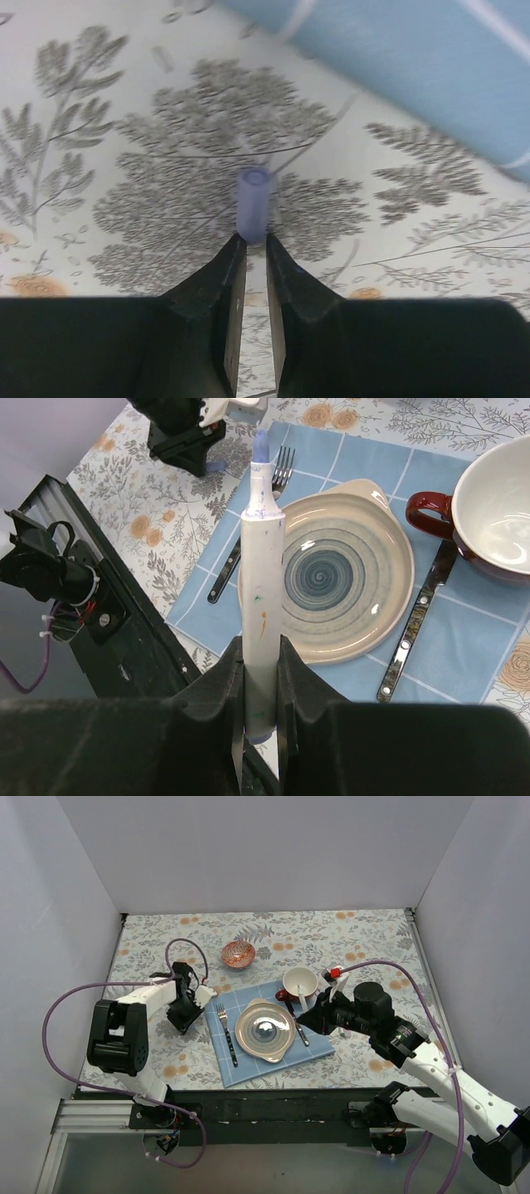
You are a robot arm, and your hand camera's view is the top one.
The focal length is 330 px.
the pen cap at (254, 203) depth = 12.7 centimetres
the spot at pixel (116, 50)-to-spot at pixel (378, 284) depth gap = 8.6 centimetres
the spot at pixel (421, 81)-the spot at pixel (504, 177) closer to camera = the spot at pixel (421, 81)
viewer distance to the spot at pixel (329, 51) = 8.2 centimetres
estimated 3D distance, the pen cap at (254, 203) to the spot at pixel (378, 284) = 9.4 centimetres
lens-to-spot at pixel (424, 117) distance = 9.6 centimetres
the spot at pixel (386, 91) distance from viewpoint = 9.0 centimetres
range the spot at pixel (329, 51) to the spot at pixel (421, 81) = 2.7 centimetres
